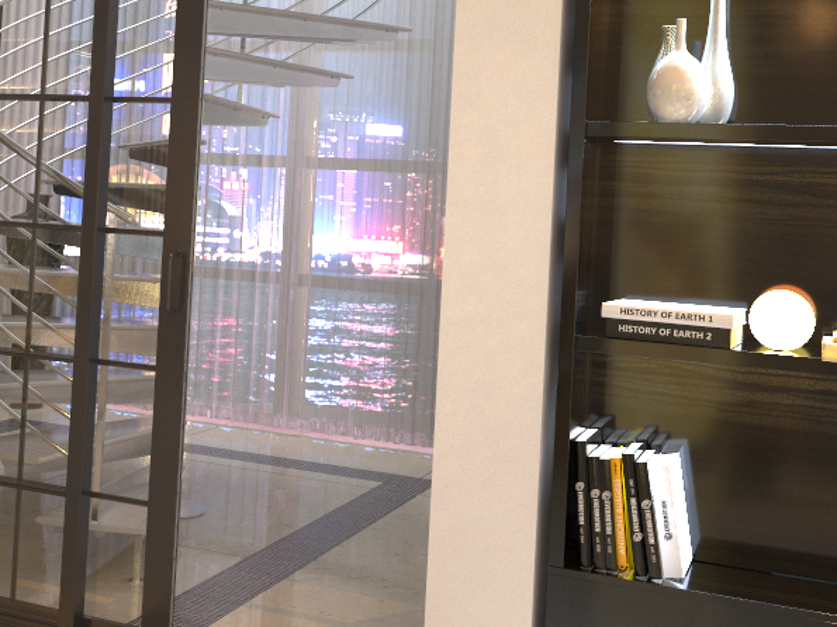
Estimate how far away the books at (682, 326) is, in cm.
269.2
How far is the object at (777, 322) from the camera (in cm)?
258.6
